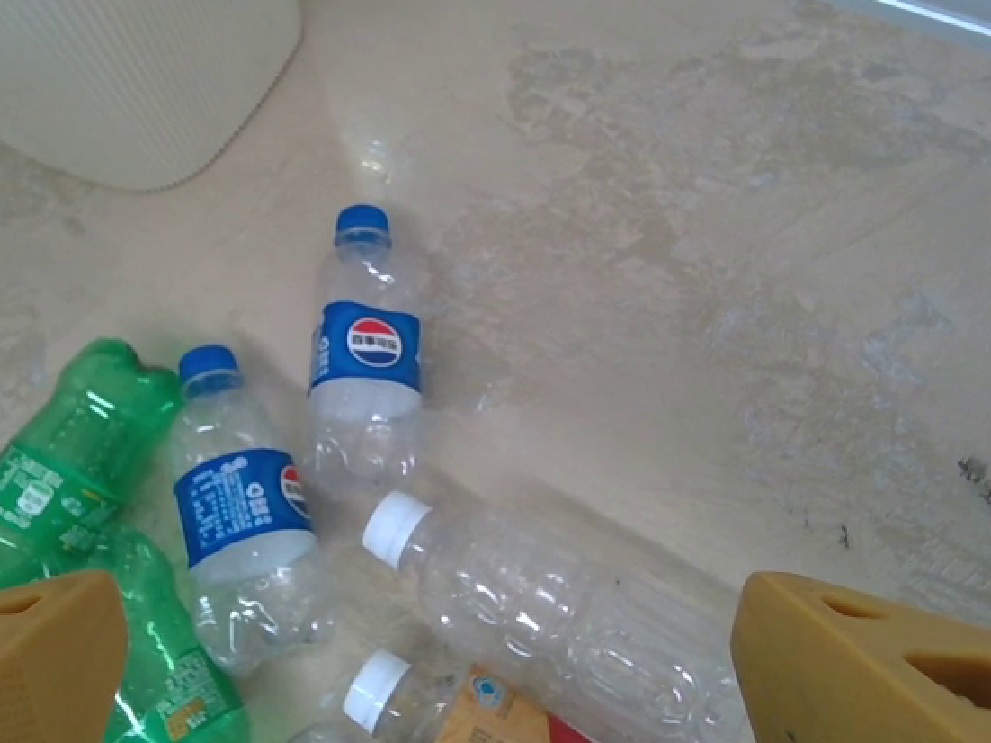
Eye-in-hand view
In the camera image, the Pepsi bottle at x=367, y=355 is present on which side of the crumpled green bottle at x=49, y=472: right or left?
right
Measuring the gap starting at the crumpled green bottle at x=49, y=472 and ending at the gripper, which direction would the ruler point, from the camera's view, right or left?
right
